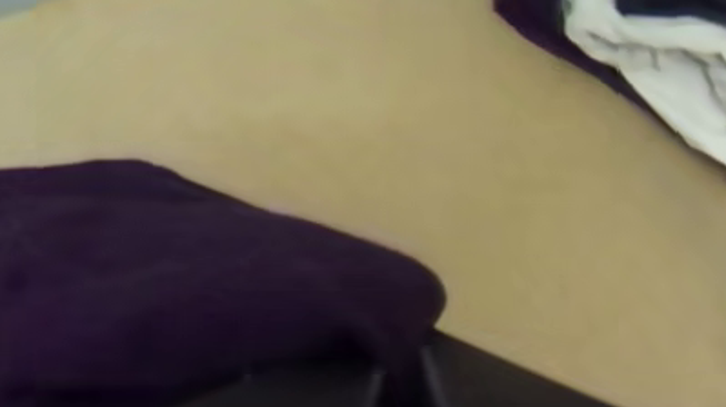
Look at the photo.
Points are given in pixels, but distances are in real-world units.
Measured point to point, the spot at (439, 71) and the spot at (621, 180) are 6.7 in apart.
Measured point to point, the spot at (177, 8) and the spot at (383, 180) are 8.6 in apart.
Measured point to point, the spot at (723, 122) and the spot at (452, 171) are 10.0 in apart.
Seen from the camera, the spot at (383, 180) lies at a depth of 16.7 in.
